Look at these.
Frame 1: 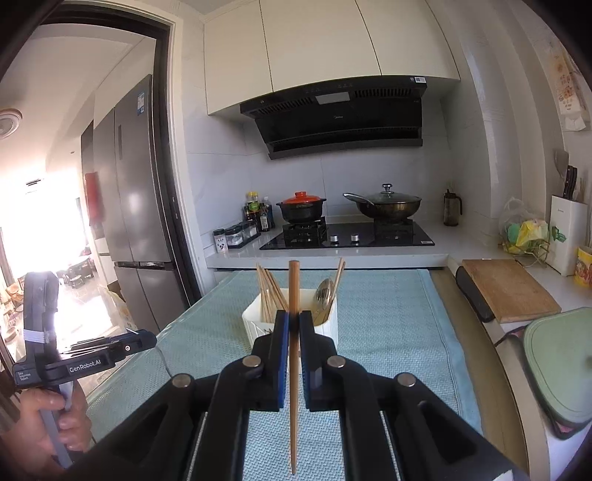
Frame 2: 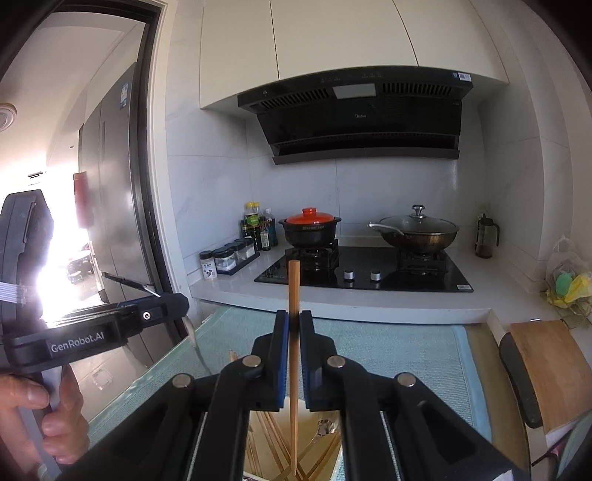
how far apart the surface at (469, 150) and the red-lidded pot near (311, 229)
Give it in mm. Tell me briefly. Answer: About 884 millimeters.
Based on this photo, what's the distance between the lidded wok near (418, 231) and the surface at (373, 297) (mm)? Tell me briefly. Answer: Just about 257 millimeters.
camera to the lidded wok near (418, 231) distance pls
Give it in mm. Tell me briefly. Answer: Maybe 638 millimeters.
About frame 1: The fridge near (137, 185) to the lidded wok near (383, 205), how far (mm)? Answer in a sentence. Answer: The distance is about 1215 millimeters.
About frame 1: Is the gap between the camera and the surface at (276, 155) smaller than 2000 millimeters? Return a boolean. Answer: true
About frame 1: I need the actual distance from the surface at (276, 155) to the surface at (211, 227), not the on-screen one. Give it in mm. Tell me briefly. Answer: roughly 574 millimeters
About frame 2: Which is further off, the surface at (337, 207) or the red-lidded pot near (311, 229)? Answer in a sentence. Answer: The surface at (337, 207) is farther.
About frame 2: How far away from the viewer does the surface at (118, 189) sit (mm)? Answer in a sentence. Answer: I'd estimate 769 millimeters.
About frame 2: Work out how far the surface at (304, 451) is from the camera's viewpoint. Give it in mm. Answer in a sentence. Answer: The camera is 219 millimeters from the surface at (304, 451).
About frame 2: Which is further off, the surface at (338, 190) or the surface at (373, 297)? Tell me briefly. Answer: the surface at (338, 190)
